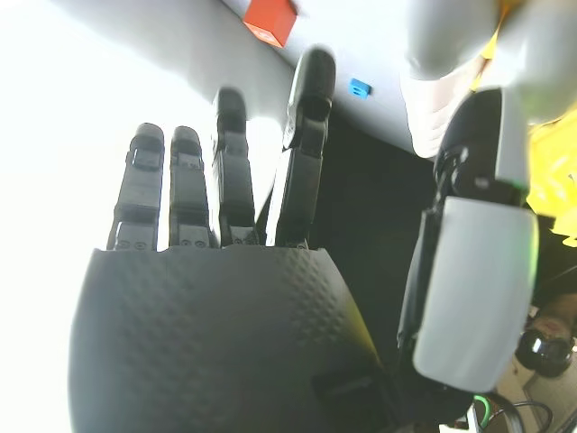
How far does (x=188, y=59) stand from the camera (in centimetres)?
28.3

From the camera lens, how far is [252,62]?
0.360 m

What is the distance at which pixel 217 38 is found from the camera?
0.296 m

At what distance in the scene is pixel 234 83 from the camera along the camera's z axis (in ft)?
1.148

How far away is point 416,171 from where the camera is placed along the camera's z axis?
0.670 meters

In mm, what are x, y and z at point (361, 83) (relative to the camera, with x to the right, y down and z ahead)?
(88, -183, 348)

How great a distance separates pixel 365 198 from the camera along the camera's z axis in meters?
0.666

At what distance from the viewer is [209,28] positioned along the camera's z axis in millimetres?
281

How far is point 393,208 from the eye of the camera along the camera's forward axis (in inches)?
26.13

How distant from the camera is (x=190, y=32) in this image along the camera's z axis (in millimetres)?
266
